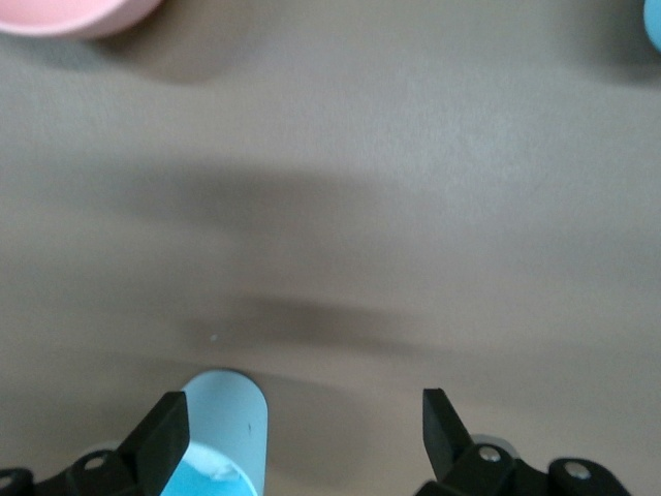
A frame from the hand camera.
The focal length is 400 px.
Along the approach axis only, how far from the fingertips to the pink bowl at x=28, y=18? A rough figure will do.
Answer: 0.05 metres.
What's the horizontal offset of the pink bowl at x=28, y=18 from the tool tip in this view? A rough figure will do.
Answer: Left 0.14 metres.
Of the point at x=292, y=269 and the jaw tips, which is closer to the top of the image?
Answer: The point at x=292, y=269.
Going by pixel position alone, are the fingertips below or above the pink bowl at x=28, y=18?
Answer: Below.
